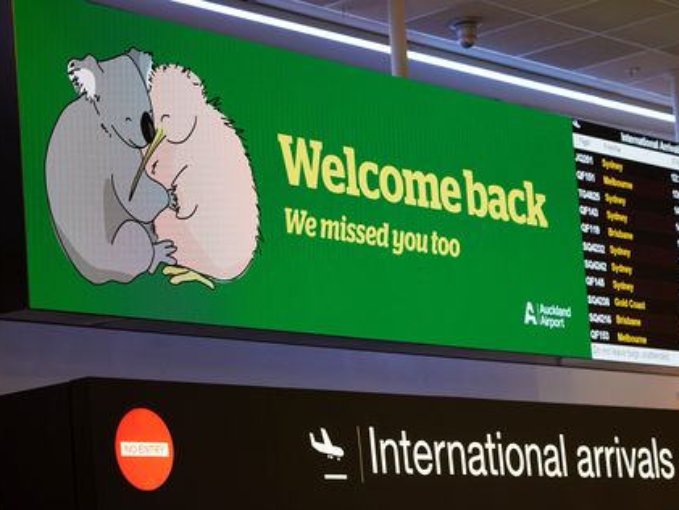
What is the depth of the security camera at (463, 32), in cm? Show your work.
Endpoints: (465, 16), (465, 49)
True size ≈ 14.4 cm
Size in the image = 49 - 16 = 33 px
Focal length ≈ 1590 px
Depth = focal length · true size / size in the image = 1590 · 14.4 / 33 = 693.8 cm
